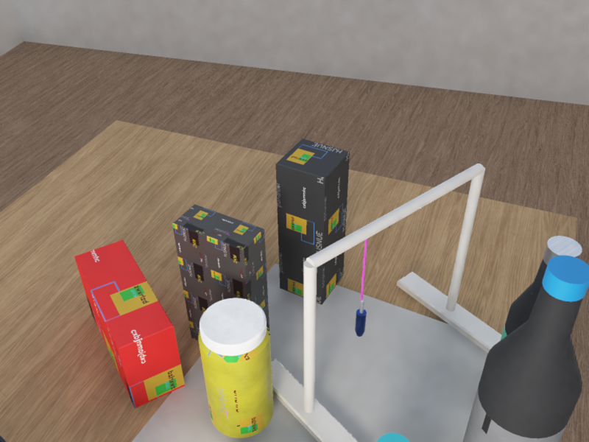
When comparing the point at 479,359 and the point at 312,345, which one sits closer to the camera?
the point at 312,345

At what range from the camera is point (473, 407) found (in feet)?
1.824

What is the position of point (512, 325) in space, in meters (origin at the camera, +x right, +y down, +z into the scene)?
(0.217, 0.105, 0.624)

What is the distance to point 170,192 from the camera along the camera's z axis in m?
1.037

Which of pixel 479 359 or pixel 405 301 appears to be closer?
pixel 479 359

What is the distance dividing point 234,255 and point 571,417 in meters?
1.437

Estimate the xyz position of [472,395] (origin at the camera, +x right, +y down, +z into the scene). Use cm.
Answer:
(20.4, 20.0, 71.7)

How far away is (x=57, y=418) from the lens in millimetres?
700

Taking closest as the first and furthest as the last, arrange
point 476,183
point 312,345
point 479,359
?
1. point 312,345
2. point 476,183
3. point 479,359

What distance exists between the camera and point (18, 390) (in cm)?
73.0

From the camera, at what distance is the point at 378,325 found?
0.801 metres

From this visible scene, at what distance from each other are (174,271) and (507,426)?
520mm

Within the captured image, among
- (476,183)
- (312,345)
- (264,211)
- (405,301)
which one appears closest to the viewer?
(312,345)

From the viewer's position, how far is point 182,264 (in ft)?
2.321

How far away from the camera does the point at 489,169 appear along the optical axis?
8.750 ft

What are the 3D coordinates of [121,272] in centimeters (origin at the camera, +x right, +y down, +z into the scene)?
(-20.3, 6.0, 73.3)

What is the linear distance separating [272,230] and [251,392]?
36.5cm

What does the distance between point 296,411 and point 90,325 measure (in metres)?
0.301

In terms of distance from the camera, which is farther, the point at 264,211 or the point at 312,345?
the point at 264,211

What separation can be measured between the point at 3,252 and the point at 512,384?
0.746m

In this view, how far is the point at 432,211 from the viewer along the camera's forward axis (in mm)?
991

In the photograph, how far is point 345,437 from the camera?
66.3cm

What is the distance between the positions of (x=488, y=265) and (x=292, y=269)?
287 mm
